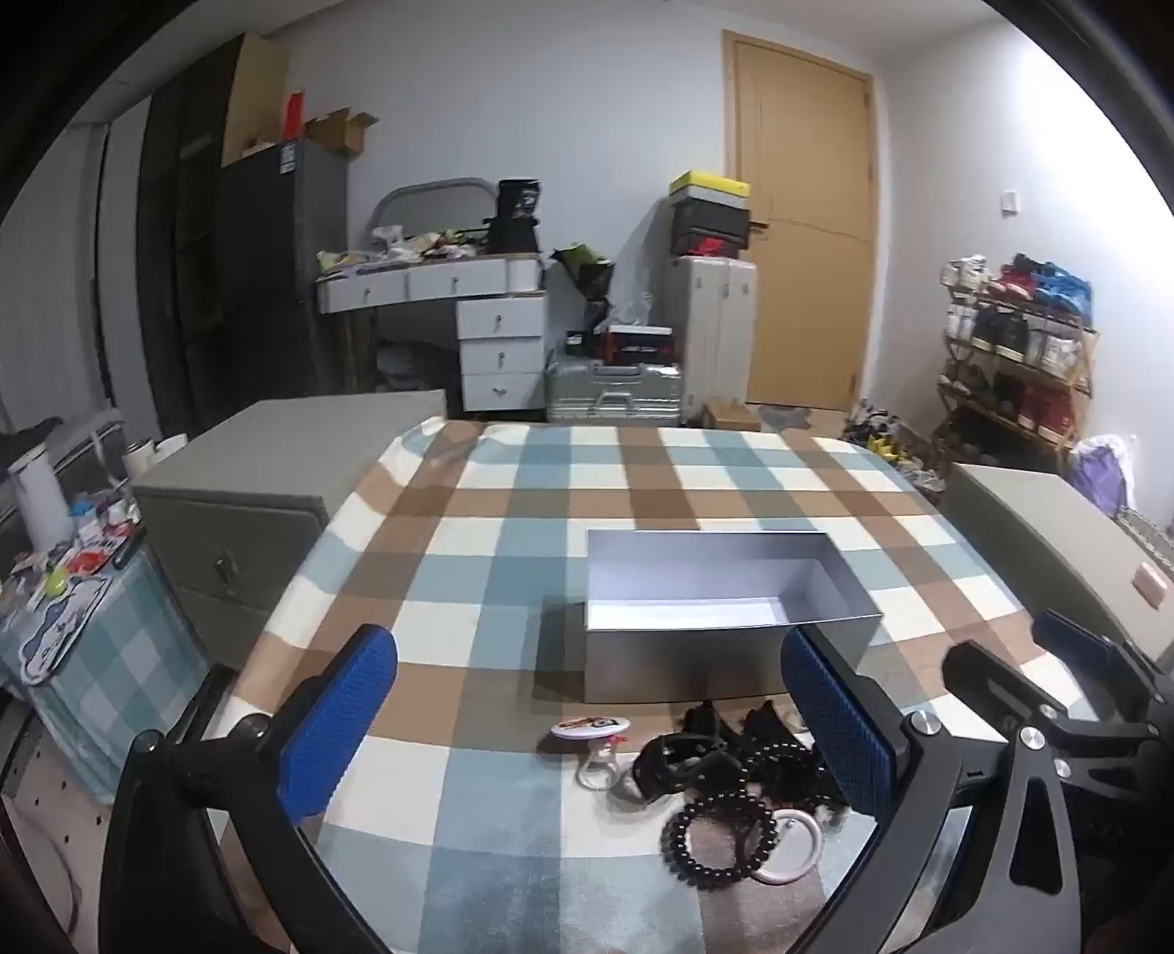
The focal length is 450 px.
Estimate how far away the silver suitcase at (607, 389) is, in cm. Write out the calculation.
Actual span ≈ 47.7 cm
Opposite edges: (546, 388), (682, 392)
Span in the image = √((682 - 546)² + (392 - 388)²) = 136 px
Depth = focal length · actual span / span in the image = 450 · 47.7 / 136 = 157.8 cm
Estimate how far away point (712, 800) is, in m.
0.18
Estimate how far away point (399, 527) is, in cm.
42.2
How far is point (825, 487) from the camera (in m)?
0.51
